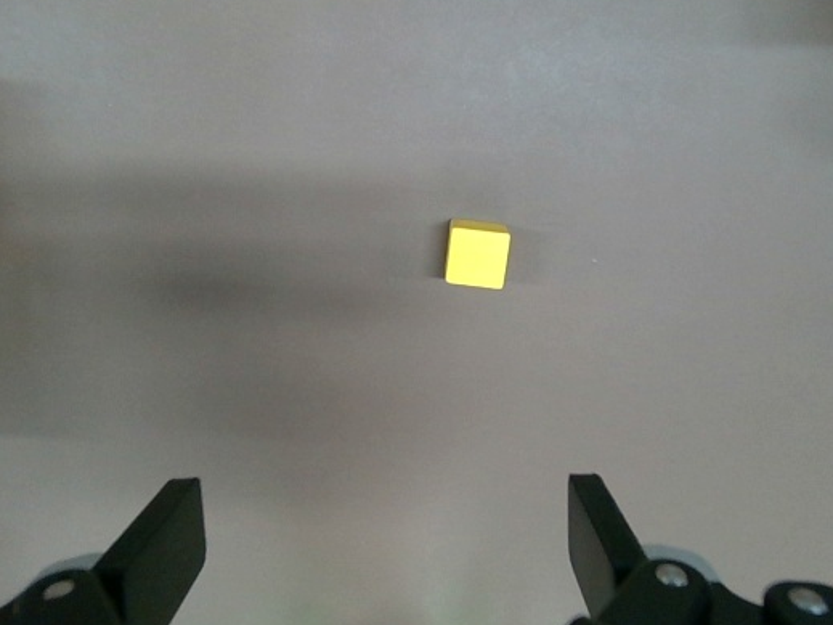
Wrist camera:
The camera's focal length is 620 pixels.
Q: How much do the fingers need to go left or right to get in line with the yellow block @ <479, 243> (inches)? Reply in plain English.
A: I need to move sideways to line up with the yellow block @ <479, 243>, and the move is 2.3 in to the right.
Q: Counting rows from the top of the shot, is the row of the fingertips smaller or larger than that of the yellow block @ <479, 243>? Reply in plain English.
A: The row number is larger for the fingertips.
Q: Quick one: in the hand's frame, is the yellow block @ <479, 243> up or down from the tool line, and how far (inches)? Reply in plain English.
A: The gripper's vertical error to the yellow block @ <479, 243>, expressed in its own frame, is 1.3 in up.
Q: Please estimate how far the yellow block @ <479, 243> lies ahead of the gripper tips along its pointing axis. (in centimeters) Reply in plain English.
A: Ignoring sideways offset, the yellow block @ <479, 243> is ahead of the fingertips along the tool axis by 36.3 cm.
